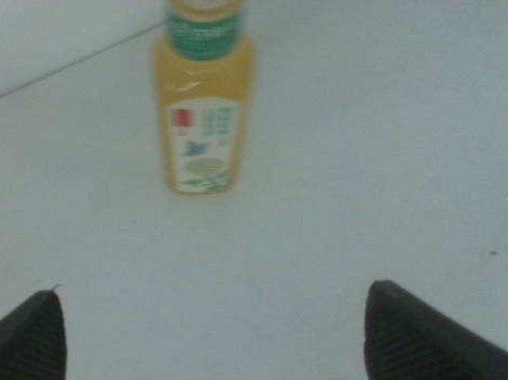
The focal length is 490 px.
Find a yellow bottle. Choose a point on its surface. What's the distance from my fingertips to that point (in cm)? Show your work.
Where the fingertips would meet: at (219, 317), depth ≈ 11.9 cm
Yellow bottle: at (204, 53), depth ≈ 25.6 cm
Ahead = object depth − fingertip depth = 25.6 − 11.9 = 13.7 cm
Right of the fingertips ≈ -0.3 cm
Down from the fingertips ≈ -10.4 cm
Straight-line distance = √(ahead² + right² + down²) = √(13.7² + (-0.3)² + (-10.4)²) = 17.2 cm
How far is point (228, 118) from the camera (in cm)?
29.1
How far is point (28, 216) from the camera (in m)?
0.39
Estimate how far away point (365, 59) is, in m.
0.45
